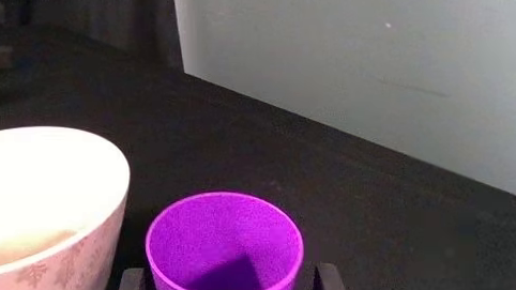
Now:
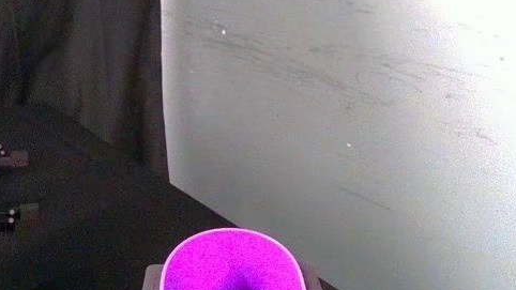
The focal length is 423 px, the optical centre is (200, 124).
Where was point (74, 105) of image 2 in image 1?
[82, 27]
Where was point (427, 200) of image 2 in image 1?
[490, 73]
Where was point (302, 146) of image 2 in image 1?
[334, 39]
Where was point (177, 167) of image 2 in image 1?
hidden
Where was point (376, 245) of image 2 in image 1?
[427, 143]
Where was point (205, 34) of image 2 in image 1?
out of view
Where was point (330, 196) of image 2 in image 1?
[369, 93]
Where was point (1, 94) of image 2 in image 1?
hidden
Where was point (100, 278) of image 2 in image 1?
hidden
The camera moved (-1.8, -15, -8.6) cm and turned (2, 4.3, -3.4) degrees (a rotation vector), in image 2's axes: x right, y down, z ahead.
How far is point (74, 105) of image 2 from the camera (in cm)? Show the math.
In image 1: (82, 27)
Lens distortion: small
With the camera's turn undone = (82, 27) rotated by (-2, -4.3, 3.4) degrees = (54, 32)
Parallax in y = 32 - 105 = -73 px
Pixels from centre = 32 - 124 = -92 px
Depth = (focal length * move down - pixels from centre * move ahead) / parallax = (423 * (-15) - (-92) * (-8.6)) / (-73) = (-6345 - 791.2) / (-73) = -7136.2 / (-73) = 97.8 cm
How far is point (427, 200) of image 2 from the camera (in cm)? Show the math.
In image 1: (490, 73)
Lens distortion: small
With the camera's turn undone = (490, 73) rotated by (-2, -4.3, 3.4) degrees = (447, 105)
Parallax in y = 105 - 200 = -95 px
Pixels from centre = 105 - 124 = -19 px
Depth = (focal length * move down - pixels from centre * move ahead) / parallax = (423 * (-15) - (-19) * (-8.6)) / (-95) = (-6345 - 163.4) / (-95) = -6508.4 / (-95) = 68.5 cm
